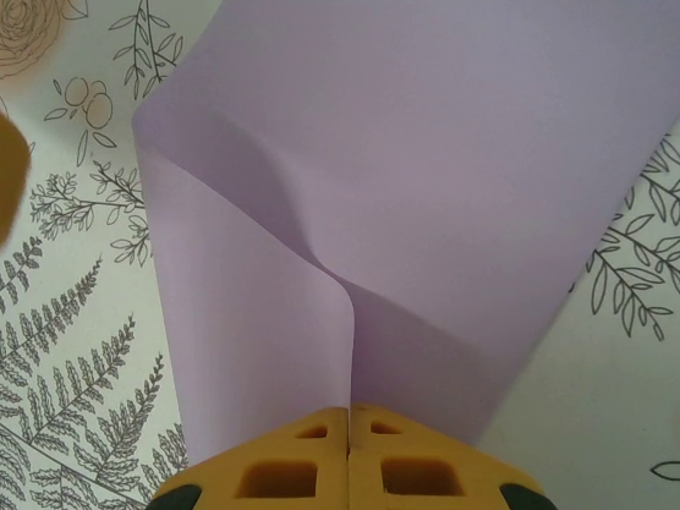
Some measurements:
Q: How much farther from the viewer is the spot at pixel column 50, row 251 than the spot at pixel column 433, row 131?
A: 3.2 cm.
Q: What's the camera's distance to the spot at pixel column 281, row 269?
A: 10.4 cm.
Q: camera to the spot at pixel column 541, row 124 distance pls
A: 8.9 cm.
